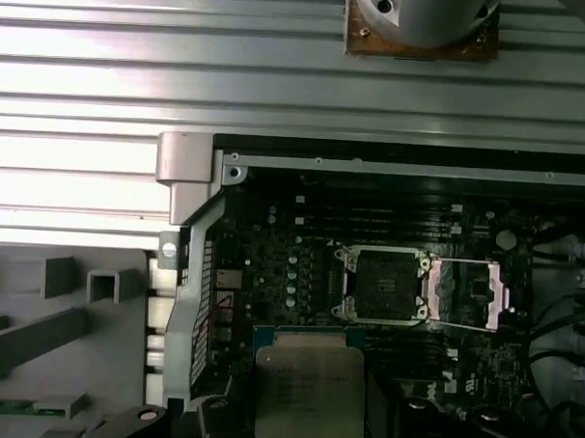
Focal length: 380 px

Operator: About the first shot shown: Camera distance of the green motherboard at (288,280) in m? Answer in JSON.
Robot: {"value_m": 0.371}
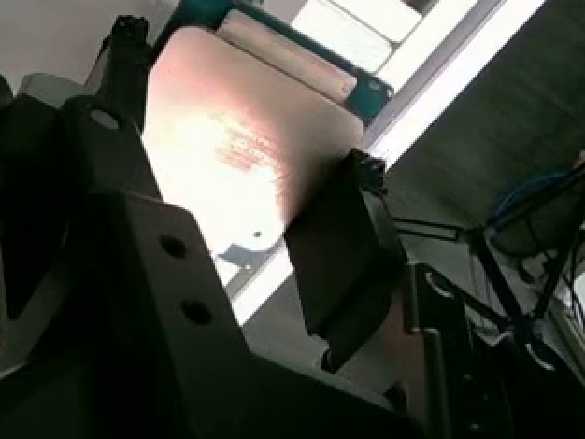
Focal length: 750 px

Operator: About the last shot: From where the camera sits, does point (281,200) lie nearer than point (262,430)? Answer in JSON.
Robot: {"value": false}
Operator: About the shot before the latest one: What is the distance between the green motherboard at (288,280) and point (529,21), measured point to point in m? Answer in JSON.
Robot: {"value_m": 0.374}
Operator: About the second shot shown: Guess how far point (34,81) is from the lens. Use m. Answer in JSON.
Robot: {"value_m": 0.114}
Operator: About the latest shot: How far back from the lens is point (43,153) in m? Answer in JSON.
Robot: {"value_m": 0.101}
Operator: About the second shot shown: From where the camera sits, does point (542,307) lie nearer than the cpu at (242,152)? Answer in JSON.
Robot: {"value": false}
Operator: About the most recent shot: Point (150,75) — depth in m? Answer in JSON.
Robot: {"value_m": 0.132}
